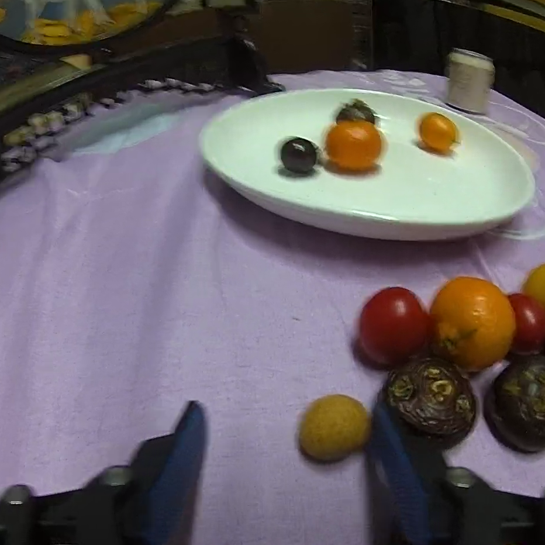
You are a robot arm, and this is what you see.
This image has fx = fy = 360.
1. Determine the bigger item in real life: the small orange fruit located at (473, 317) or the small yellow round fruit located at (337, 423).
small orange fruit
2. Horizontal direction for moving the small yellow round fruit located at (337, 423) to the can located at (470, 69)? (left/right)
right
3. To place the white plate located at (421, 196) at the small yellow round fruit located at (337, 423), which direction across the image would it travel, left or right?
left
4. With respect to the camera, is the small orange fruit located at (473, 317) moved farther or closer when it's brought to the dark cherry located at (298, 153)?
farther
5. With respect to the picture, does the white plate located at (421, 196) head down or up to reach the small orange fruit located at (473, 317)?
down
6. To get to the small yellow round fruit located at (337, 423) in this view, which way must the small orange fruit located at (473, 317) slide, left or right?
left
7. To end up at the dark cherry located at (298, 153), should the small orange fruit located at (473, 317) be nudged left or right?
left
